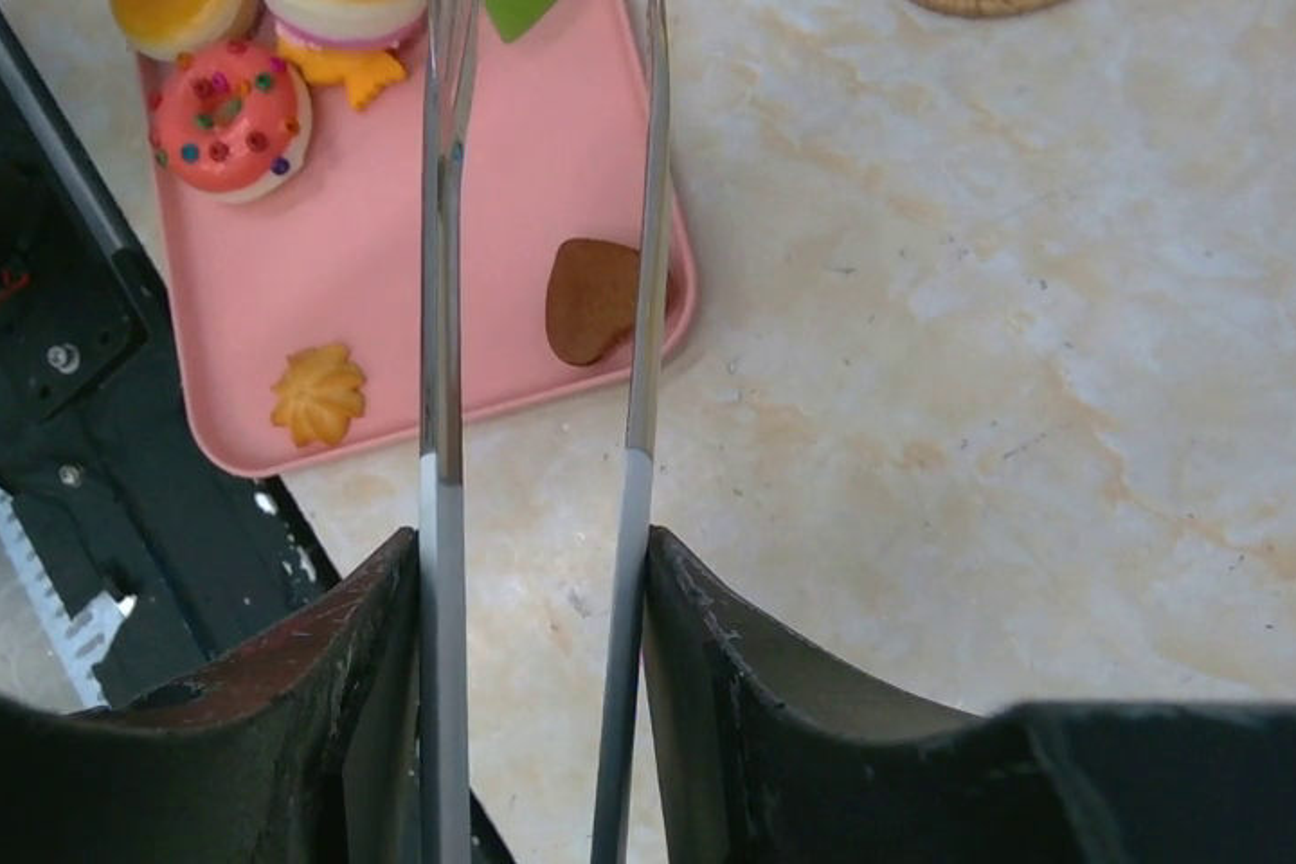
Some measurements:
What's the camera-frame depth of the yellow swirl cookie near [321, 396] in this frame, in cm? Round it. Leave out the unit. 32
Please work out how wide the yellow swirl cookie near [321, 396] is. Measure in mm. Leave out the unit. 37
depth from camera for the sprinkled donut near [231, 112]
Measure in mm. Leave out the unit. 319
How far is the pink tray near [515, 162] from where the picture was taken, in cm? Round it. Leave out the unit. 31
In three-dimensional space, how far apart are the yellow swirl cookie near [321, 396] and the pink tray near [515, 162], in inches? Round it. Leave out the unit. 5
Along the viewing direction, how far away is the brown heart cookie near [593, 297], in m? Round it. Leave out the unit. 0.29
